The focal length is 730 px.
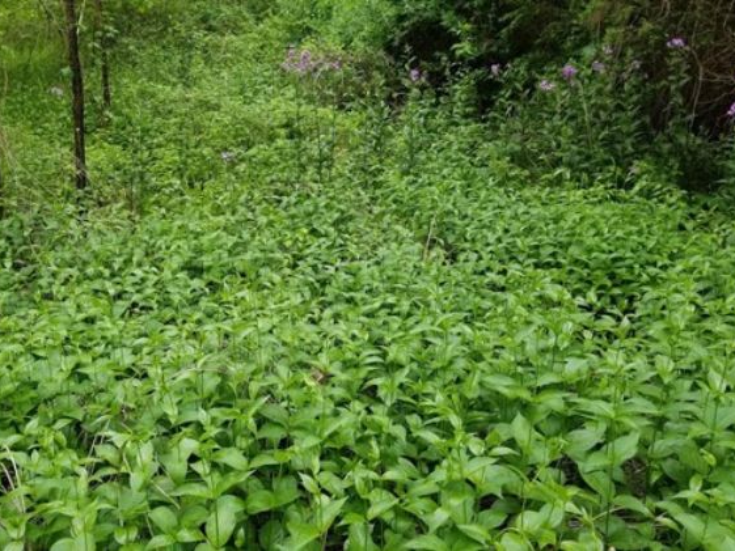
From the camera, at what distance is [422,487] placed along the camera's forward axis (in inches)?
74.0

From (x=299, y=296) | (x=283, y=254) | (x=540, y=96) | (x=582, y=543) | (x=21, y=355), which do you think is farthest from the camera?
(x=540, y=96)

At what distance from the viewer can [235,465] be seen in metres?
1.96

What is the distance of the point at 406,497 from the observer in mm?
1866

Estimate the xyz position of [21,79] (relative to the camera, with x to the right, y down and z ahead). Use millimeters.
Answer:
(-4592, -2613, 9405)

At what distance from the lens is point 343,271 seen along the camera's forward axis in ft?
12.1

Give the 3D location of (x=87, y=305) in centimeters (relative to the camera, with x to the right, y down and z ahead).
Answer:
(-124, 13, 315)

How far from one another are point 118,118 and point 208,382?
19.5 feet

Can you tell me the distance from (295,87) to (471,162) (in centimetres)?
421

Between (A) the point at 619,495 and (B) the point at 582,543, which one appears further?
(A) the point at 619,495

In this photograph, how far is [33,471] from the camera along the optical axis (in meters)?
1.94

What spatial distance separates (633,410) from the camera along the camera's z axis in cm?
216

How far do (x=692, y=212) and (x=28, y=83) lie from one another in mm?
8295

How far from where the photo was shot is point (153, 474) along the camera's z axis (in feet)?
6.47

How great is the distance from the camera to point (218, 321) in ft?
10.2

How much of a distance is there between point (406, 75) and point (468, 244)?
5.59 meters

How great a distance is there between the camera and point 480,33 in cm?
864

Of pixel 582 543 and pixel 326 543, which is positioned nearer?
pixel 582 543

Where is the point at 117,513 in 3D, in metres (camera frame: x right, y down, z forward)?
(-0.64, 0.61, 1.83)

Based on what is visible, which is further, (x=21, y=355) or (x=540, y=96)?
(x=540, y=96)

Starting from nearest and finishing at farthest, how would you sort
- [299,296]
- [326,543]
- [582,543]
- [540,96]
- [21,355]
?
[582,543] < [326,543] < [21,355] < [299,296] < [540,96]

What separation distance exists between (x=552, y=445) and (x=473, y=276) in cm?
159

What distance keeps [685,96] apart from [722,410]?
187 inches
